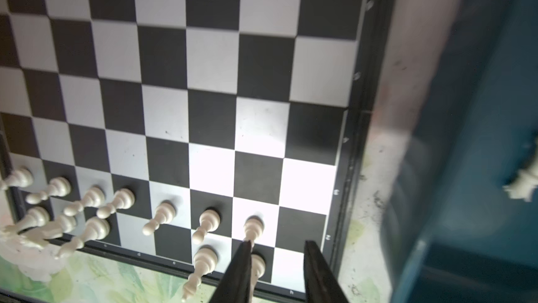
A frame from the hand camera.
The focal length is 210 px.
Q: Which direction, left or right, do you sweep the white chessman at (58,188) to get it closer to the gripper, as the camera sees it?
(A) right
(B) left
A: A
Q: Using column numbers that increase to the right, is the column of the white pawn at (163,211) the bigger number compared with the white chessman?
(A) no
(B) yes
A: B
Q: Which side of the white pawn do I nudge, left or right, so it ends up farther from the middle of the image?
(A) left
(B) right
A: B
